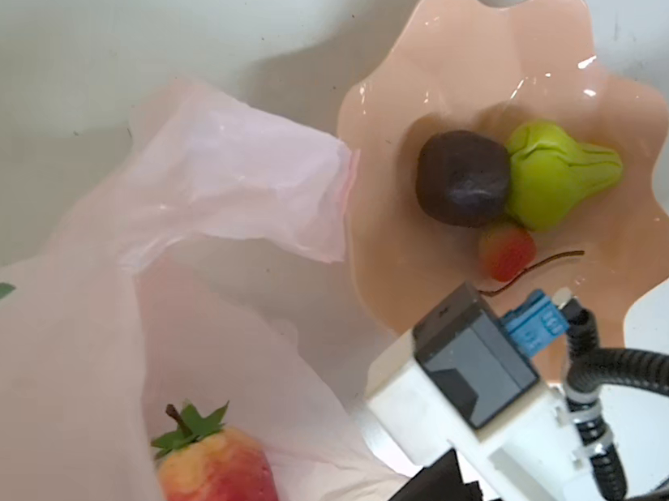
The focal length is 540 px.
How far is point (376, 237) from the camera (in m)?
0.370
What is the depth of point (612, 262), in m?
0.402
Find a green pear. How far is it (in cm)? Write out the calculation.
Pixel: (555, 183)
Edges: (512, 177), (622, 176)
Size in pixels = sqrt((622 - 512)**2 + (177 - 176)**2) = 110 px
True size ~ 8.0 cm
Depth = focal length * true size / size in pixels = 540 * 8.0 / 110 = 39.3 cm
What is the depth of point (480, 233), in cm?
39.8
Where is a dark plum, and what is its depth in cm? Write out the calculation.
Pixel: (463, 179)
Edges: (415, 173), (511, 183)
Size in pixels = sqrt((511 - 415)**2 + (183 - 173)**2) = 97 px
True size ~ 6.4 cm
Depth = focal length * true size / size in pixels = 540 * 6.4 / 97 = 35.6 cm
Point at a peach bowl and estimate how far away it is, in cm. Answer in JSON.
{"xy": [463, 53], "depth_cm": 35.4}
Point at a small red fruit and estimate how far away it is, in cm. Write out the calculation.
Pixel: (505, 246)
Edges: (479, 265), (534, 241)
Size in pixels = sqrt((534 - 479)**2 + (265 - 241)**2) = 60 px
True size ~ 4.2 cm
Depth = focal length * true size / size in pixels = 540 * 4.2 / 60 = 37.8 cm
